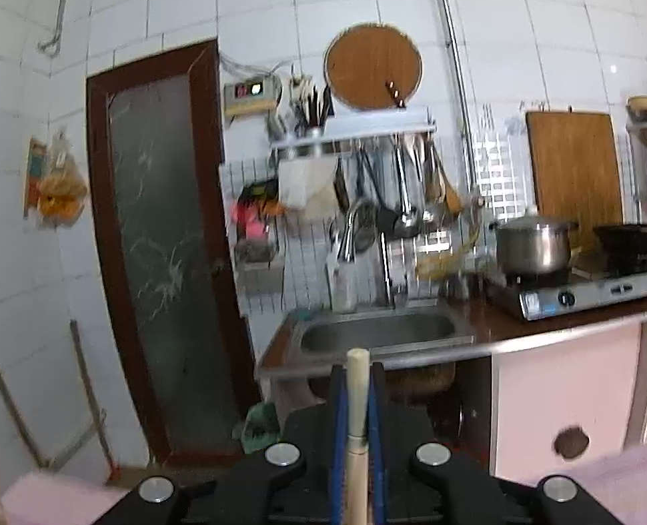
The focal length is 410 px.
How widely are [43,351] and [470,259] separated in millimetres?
1812

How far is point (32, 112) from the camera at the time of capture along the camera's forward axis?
144.4 centimetres

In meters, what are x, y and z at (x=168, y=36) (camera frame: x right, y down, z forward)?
(-0.682, -0.963, 1.486)

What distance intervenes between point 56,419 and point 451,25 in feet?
7.656

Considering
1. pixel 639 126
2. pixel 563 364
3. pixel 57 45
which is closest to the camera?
pixel 563 364

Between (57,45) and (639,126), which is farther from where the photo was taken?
(57,45)

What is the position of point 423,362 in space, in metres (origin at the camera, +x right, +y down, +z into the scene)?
(0.248, 0.250, 0.982)

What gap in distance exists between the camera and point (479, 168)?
1459mm

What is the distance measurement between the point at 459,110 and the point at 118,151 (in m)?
1.427

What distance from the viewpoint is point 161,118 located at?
155.4 centimetres

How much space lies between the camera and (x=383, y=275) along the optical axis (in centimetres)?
147.3

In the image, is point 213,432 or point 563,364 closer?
point 563,364

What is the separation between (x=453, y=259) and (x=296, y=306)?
0.624 m

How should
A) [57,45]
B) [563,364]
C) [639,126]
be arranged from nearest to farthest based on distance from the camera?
[563,364] → [639,126] → [57,45]

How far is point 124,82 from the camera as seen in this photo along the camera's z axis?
5.025 ft

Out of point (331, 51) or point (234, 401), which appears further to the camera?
point (234, 401)

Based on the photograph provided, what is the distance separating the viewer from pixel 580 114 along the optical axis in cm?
139.8

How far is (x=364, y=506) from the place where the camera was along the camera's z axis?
0.323ft

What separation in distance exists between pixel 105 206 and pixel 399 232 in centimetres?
124.9

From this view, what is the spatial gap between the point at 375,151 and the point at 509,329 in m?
0.781

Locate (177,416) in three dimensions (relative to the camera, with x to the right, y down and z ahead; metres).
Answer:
(-0.695, 0.712, 1.747)

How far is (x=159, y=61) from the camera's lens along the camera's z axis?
1.509m

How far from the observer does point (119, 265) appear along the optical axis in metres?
1.649
